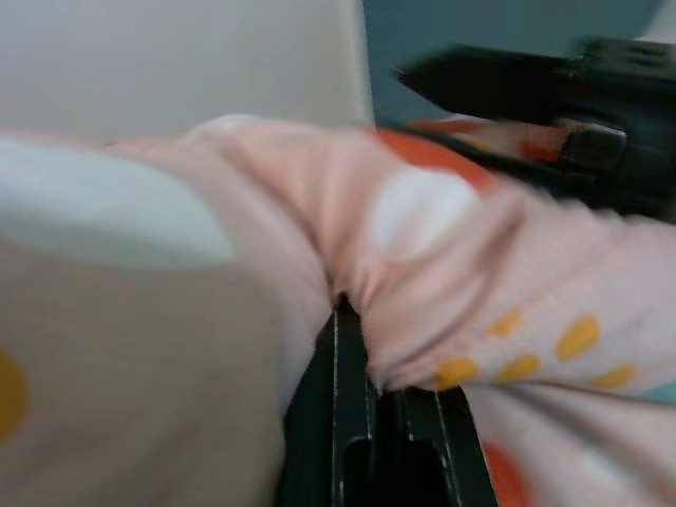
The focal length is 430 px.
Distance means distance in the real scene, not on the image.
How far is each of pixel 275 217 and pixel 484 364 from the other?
0.177 ft

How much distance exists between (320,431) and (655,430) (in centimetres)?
7.2

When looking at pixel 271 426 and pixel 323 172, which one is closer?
pixel 271 426

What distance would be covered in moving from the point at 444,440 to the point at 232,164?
0.081 meters

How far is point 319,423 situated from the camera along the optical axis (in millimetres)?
64

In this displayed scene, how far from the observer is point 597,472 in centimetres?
8.5

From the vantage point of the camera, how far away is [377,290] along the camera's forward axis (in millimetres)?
80

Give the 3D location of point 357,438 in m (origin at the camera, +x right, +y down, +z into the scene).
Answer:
(0.002, 0.027, 0.062)

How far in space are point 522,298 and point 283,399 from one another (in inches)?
1.68

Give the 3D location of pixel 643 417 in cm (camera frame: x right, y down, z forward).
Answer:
(6.1, 3.4, 8.7)

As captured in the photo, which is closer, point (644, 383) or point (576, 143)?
point (644, 383)

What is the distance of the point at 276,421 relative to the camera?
2.72 inches

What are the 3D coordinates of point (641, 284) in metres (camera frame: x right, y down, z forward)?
(0.052, 0.006, 0.074)

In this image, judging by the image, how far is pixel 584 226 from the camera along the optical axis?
0.259 ft

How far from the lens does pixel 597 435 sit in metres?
0.086

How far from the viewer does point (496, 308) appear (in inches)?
2.77

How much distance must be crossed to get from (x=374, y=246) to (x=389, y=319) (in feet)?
0.055

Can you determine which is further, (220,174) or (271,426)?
(220,174)

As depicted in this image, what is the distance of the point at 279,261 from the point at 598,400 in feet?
0.231

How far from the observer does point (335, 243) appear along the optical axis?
92mm

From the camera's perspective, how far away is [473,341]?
6.9 cm
